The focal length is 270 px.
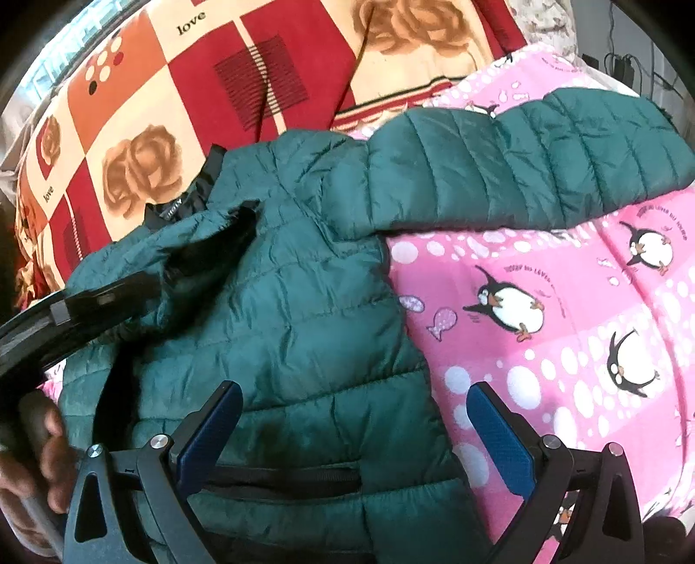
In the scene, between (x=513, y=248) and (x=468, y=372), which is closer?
(x=468, y=372)

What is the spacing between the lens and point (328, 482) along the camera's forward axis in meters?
0.099

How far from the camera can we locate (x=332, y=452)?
10.5 centimetres

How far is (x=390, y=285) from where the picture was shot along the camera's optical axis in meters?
0.160

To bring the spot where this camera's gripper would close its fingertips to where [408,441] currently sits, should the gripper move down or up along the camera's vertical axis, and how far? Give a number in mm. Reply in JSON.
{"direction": "down", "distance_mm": 19}

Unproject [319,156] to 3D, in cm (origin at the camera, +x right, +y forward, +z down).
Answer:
(-3.1, 24.4, -15.6)

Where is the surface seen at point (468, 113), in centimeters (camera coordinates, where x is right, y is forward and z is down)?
(12.1, 20.1, -19.9)

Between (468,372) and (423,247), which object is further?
(423,247)

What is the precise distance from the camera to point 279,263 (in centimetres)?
18.0

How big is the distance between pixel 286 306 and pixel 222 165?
0.264m

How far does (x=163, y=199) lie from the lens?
0.327 metres

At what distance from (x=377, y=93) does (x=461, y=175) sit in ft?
0.754

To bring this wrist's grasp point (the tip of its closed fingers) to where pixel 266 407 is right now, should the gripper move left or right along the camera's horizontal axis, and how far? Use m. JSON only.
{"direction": "left", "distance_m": 0.043}

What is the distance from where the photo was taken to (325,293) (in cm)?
15.5

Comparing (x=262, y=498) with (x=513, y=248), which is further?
(x=513, y=248)

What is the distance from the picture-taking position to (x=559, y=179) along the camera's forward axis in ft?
0.533

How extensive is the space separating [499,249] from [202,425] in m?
0.208

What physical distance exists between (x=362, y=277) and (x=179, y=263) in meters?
0.117

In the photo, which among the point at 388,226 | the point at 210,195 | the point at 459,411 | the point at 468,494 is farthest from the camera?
the point at 210,195

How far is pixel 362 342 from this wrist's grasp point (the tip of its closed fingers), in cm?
2.0

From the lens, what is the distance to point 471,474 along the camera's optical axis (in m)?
0.101

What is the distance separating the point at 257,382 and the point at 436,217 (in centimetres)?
15.2

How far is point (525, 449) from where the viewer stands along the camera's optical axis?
0.060 m

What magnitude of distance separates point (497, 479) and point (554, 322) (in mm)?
97

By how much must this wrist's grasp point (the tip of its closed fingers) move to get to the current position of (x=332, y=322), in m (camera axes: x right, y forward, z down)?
(-0.011, 0.012, -0.029)

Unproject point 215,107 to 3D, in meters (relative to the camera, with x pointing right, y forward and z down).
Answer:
(-0.196, 0.270, -0.292)

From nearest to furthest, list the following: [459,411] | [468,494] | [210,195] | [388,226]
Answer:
[468,494] < [459,411] < [388,226] < [210,195]
